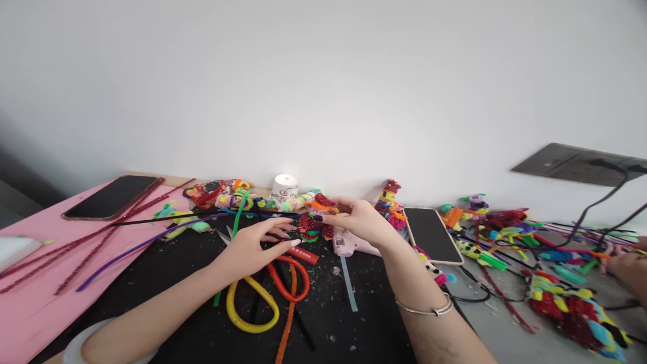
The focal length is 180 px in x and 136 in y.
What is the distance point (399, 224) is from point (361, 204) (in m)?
0.198

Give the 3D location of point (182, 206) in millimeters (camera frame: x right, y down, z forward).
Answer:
(-284, 67, 350)

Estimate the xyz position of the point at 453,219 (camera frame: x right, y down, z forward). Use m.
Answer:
(0.309, 0.120, 0.446)

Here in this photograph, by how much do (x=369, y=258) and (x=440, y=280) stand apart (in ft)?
0.373

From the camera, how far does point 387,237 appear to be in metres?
0.238

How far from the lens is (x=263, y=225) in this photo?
0.865 feet

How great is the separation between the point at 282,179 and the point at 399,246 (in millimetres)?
272

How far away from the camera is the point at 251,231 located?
0.823 ft

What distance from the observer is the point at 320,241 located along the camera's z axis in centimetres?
35.0

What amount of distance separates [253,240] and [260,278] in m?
0.092

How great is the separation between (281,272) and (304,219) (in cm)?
11.7

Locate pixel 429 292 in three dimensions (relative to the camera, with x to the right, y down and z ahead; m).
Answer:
(0.122, 0.169, 0.215)

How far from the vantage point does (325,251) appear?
33.3cm

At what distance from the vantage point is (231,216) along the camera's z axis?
1.142ft

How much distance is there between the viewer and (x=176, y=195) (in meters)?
0.370

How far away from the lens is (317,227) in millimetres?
308

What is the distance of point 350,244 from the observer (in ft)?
1.081
